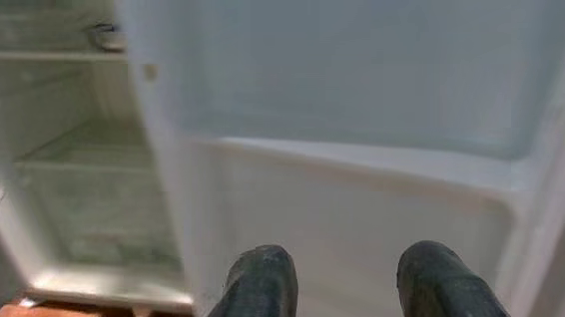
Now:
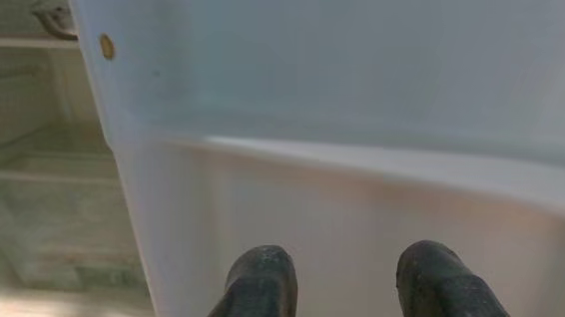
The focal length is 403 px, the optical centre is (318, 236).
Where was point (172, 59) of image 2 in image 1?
[198, 78]
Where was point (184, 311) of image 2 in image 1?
[209, 273]
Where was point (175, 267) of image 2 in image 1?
[202, 238]
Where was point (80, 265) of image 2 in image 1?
[119, 243]
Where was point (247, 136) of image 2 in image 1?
[254, 136]
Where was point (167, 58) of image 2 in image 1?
[194, 77]
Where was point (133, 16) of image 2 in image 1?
[169, 48]
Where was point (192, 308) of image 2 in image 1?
[216, 270]
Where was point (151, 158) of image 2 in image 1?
[184, 154]
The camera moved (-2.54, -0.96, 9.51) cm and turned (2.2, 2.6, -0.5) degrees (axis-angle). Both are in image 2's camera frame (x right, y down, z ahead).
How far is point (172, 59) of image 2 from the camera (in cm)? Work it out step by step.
In image 1: (198, 78)
Lens distortion: small
With the camera's turn undone = (198, 78) rotated by (-2.2, -2.6, 0.5) degrees = (181, 92)
Shift in y = 92 − 59 = 33 px
Pixels from centre = 92 − 236 = -144 px
Depth = (focal length × move down − pixels from centre × move ahead) ÷ shift = (403 × (-0.96) − (-144) × 9.51) ÷ 33 = (-386.88 − (-1369.44)) ÷ 33 = 982.56 ÷ 33 = 29.8 cm
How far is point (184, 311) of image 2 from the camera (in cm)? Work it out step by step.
In image 1: (209, 273)
Lens distortion: small
With the camera's turn undone = (209, 273) rotated by (-2.2, -2.6, 0.5) degrees = (188, 288)
Shift in y = 288 − 311 = -23 px
Pixels from centre = 288 − 236 = 52 px
Depth = (focal length × move down − pixels from centre × move ahead) ÷ shift = (403 × (-0.96) − 52 × 9.51) ÷ (-23) = (-386.88 − 494.52) ÷ (-23) = -881.4 ÷ (-23) = 38.3 cm
